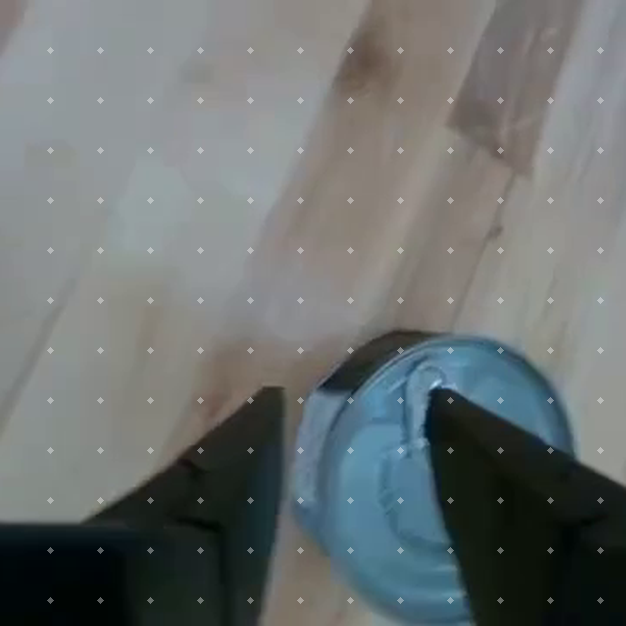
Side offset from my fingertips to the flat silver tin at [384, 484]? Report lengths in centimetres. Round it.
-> right: 1 centimeter
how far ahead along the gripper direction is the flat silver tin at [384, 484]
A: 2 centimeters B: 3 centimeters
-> B
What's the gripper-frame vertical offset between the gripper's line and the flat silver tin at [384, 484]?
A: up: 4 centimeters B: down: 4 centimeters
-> B
